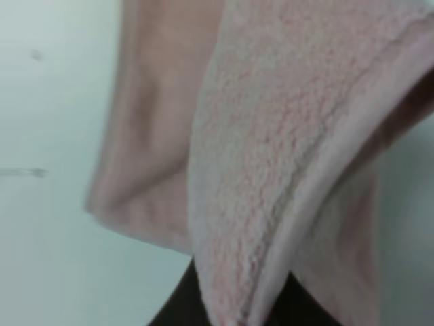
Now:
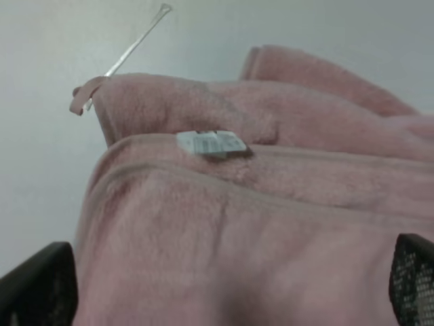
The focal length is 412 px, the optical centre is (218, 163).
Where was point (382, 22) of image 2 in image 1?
out of view
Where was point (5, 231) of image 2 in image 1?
out of view
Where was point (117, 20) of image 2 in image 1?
out of view
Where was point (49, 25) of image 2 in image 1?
out of view
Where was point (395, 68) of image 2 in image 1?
out of view
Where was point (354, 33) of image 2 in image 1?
out of view
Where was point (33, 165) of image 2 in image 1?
out of view
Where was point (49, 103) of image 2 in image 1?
out of view
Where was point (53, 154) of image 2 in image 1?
out of view
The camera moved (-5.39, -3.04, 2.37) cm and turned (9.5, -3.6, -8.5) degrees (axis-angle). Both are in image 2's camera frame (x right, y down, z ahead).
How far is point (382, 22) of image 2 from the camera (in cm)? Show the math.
Match in image 1: out of view, so can't triangulate
Depth: about 24.1 cm
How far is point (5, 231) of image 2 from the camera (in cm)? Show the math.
Match in image 1: out of view, so can't triangulate
Depth: about 26.3 cm
